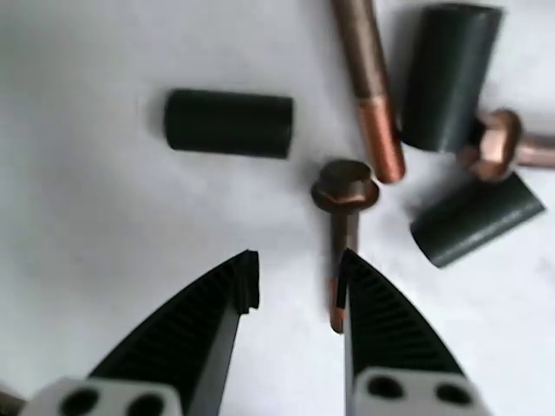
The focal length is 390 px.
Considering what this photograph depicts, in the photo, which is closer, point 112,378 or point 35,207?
point 112,378

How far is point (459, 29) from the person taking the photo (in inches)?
3.77

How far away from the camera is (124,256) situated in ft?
0.54

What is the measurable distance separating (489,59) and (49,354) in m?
0.24

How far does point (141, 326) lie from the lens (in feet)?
0.31

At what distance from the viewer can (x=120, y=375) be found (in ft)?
0.27

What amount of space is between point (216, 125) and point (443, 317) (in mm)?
118

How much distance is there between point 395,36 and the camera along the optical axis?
109 millimetres

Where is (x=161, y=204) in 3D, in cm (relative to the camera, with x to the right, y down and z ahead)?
(-4.1, 0.1, 14.6)

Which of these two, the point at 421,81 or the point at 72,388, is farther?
the point at 421,81

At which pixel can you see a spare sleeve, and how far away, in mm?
(230, 124), 116 mm

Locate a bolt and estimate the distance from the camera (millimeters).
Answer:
(344,209), 126 millimeters

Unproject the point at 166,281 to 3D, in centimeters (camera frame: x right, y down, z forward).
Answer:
(-4.5, 3.3, 16.8)

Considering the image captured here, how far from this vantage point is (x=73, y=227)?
0.16m

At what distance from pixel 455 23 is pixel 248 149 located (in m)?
0.06

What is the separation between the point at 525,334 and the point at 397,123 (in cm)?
10.8

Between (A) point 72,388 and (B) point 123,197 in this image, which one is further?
(B) point 123,197

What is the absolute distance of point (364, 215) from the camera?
0.14m

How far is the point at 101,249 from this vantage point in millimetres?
163
